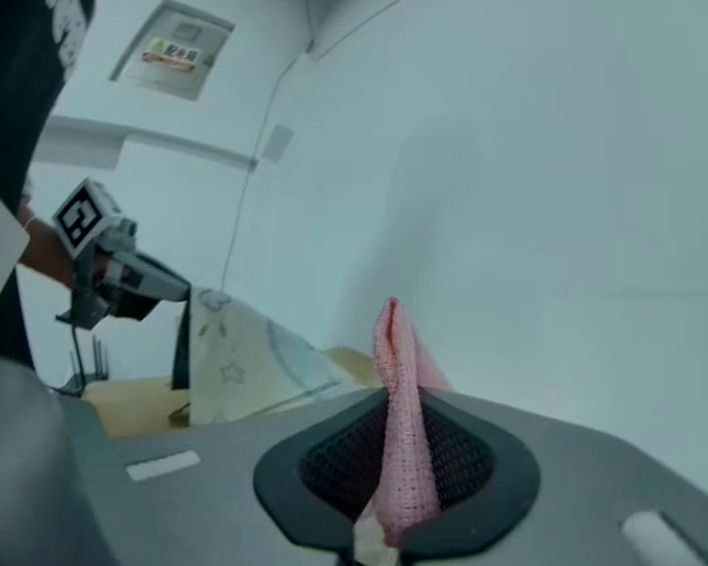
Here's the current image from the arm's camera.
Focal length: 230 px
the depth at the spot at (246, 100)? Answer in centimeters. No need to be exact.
The depth is 97 cm.
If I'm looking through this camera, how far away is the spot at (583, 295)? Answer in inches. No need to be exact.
Approximately 9 in.
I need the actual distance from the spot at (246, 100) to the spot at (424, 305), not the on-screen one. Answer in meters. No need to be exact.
roughly 1.33 m
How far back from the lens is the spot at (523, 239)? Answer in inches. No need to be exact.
It's roughly 12 in from the lens.
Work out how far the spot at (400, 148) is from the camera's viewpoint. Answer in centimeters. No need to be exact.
Its depth is about 54 cm.
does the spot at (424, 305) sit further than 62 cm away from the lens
no
